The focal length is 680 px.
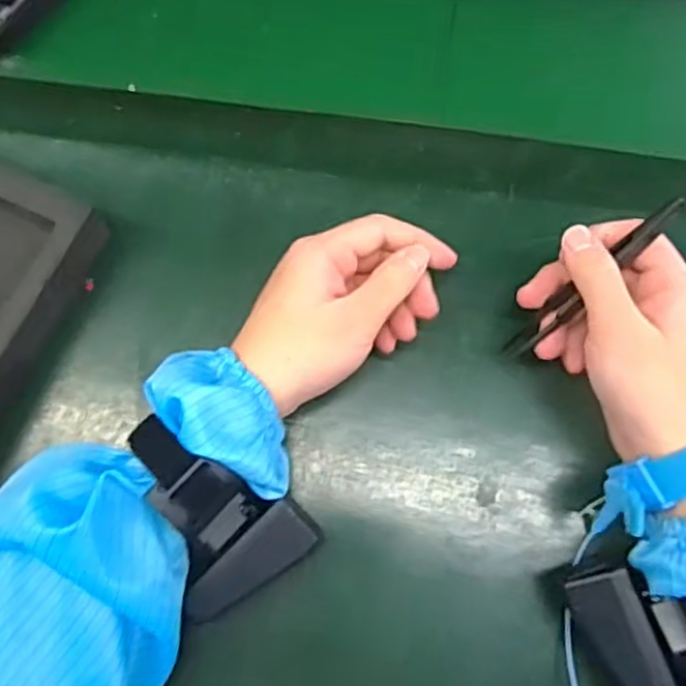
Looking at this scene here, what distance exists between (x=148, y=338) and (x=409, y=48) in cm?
28.8

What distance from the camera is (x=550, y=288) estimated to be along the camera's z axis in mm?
360

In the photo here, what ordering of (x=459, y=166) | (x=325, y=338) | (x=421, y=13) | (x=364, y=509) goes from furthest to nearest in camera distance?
(x=421, y=13) > (x=459, y=166) > (x=364, y=509) > (x=325, y=338)

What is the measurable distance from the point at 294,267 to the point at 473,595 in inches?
7.74

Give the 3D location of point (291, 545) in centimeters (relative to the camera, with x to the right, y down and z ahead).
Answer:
(-2.6, 9.7, 33.9)

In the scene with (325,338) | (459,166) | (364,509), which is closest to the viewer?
(325,338)

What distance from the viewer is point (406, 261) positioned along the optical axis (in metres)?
0.343

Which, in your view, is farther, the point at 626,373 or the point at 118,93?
the point at 118,93

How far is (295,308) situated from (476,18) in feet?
2.195

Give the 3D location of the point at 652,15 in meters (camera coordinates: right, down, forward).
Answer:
(0.368, -0.392, 0.794)

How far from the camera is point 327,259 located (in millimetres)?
328

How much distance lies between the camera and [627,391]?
32.7cm

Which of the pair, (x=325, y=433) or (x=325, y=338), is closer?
(x=325, y=338)

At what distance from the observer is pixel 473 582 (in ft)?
1.227

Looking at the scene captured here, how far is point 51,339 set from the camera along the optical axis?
1.226 feet

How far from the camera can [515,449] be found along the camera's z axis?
37.7 cm

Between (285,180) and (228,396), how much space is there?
6.44 inches

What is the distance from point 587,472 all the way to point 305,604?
16.4cm

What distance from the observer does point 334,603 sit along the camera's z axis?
372 millimetres

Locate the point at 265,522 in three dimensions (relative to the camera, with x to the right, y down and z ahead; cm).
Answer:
(-3.8, 8.4, 33.3)

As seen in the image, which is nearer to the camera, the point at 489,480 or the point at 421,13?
the point at 489,480

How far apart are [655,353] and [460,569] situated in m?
0.149

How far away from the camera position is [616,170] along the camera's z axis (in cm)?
40.6
